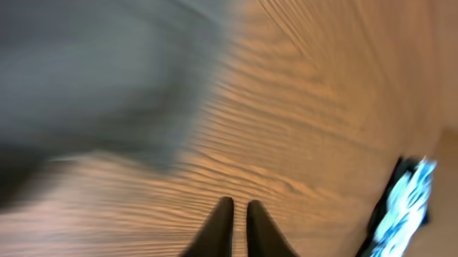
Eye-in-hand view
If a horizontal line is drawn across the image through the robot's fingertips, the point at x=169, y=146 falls above it.
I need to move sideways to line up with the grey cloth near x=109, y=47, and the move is 7.0 centimeters to the left.
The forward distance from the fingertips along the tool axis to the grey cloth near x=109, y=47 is 6.4 centimeters.
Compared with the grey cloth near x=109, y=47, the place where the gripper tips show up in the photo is lower.
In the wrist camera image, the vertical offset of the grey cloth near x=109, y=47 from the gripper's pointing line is 5.1 centimeters up.
